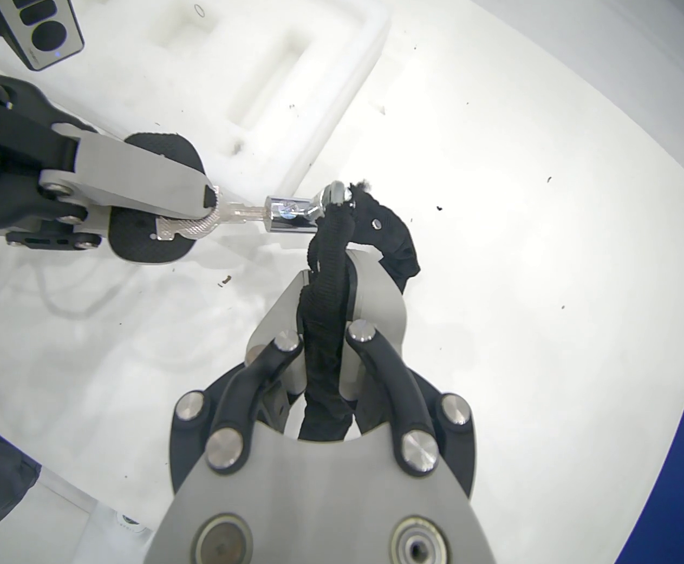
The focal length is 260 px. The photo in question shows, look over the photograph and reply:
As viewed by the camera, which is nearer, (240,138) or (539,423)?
(240,138)

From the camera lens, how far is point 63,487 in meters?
0.698

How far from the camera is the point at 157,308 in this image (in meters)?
0.202

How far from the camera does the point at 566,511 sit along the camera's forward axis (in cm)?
24.9

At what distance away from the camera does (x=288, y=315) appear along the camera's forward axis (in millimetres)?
97

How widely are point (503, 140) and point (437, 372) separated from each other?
0.771 ft

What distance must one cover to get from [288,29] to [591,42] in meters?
0.373

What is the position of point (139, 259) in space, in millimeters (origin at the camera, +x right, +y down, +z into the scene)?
(-85, -9, 103)

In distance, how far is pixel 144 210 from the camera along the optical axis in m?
0.095

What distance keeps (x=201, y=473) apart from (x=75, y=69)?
0.941ft

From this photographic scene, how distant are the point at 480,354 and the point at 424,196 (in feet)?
0.502

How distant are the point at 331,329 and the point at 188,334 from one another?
0.556 ft

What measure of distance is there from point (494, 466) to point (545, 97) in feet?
1.241

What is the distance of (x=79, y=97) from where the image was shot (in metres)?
0.160

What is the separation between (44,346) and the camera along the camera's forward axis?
18.8cm

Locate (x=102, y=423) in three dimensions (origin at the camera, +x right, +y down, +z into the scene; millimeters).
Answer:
(-192, 114, 193)

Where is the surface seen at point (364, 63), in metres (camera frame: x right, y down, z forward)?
(0.017, -0.173, 0.192)

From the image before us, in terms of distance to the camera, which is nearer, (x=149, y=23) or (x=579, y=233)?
(x=149, y=23)

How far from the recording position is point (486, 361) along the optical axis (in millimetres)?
240

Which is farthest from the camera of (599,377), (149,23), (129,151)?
(599,377)

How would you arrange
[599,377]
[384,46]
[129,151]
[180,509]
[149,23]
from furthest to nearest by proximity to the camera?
[599,377] > [384,46] > [149,23] > [129,151] > [180,509]

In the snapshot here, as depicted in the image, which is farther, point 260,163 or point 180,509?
point 260,163

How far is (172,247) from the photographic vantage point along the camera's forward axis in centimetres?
10.8
